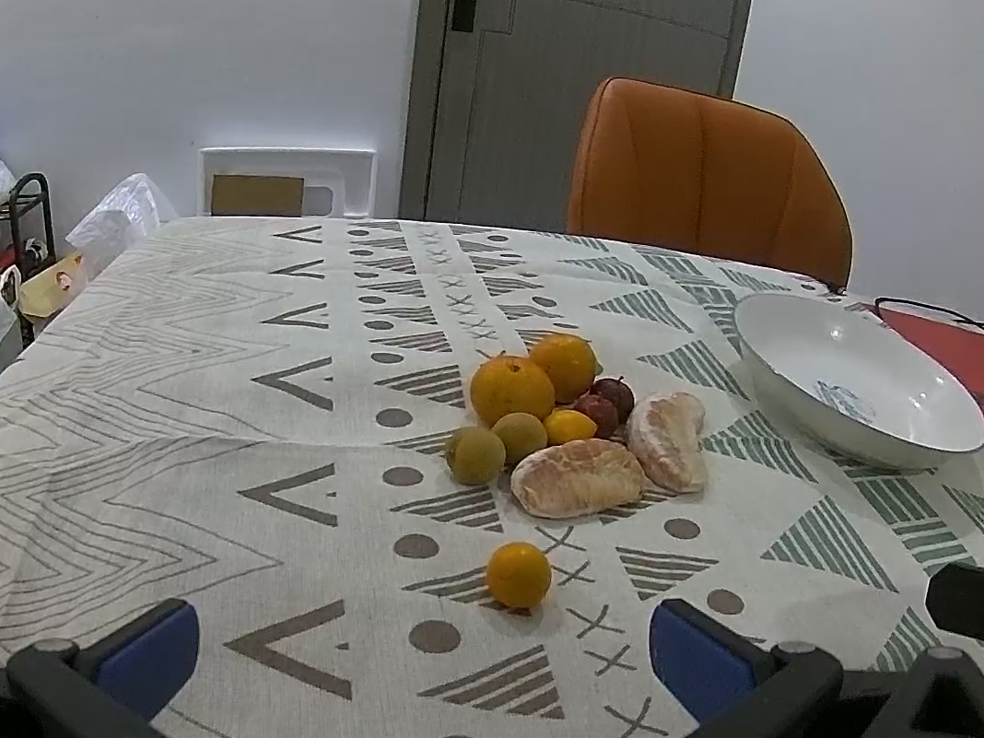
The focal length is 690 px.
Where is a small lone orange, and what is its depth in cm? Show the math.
Position in the image: (518, 576)
Edges: (507, 609), (529, 544)
Span in pixels = √((529 − 507)² + (609 − 544)²) = 69 px
Physical span ≈ 2.6 cm
Depth = focal length × physical span ÷ span in pixels = 690 × 2.6 ÷ 69 = 26.0 cm
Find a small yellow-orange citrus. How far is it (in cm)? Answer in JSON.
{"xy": [570, 427], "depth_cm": 33.4}
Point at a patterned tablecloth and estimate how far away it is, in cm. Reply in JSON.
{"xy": [140, 417], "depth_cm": 32.8}
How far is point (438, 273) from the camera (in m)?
0.52
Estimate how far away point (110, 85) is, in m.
1.49
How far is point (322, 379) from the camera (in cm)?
36.5
